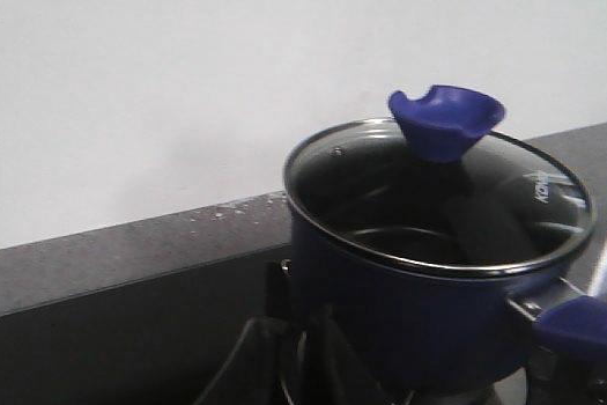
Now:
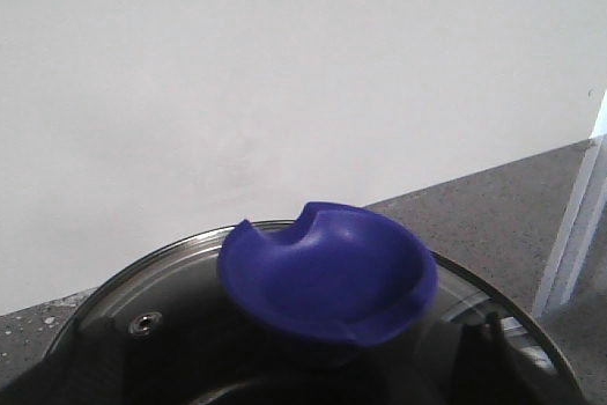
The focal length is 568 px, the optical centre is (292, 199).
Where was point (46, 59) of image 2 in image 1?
[234, 24]
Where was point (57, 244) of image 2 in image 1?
[226, 161]
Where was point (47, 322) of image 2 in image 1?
[218, 215]
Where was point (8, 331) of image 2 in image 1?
[193, 219]
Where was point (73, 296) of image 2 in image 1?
[232, 202]
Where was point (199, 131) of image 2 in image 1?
[327, 83]
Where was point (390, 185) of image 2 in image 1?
hidden
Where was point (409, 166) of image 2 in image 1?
hidden
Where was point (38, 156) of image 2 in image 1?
[222, 94]
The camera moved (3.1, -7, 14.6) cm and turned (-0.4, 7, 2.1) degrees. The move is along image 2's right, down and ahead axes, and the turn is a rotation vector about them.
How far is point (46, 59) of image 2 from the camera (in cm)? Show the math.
In image 1: (234, 24)
Lens distortion: small
Without the rotation = (234, 24) rotated by (0.4, -7, -2.1) degrees = (156, 19)
Shift in x = 156 - 46 = 110 px
Pixels from centre = 156 - 292 = -136 px
Depth = (focal length * move right - pixels from centre * move ahead) / shift = (568 * 3.1 - (-136) * 14.6) / 110 = (1760.8 - (-1985.6)) / 110 = 3746.4 / 110 = 34.1 cm
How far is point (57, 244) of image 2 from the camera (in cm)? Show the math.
In image 1: (226, 161)
Lens distortion: small
Without the rotation = (226, 161) rotated by (0.4, -7, -2.1) degrees = (153, 160)
Shift in x = 153 - 57 = 96 px
Pixels from centre = 153 - 292 = -139 px
Depth = (focal length * move right - pixels from centre * move ahead) / shift = (568 * 3.1 - (-139) * 14.6) / 96 = (1760.8 - (-2029.4)) / 96 = 3790.2 / 96 = 39.5 cm
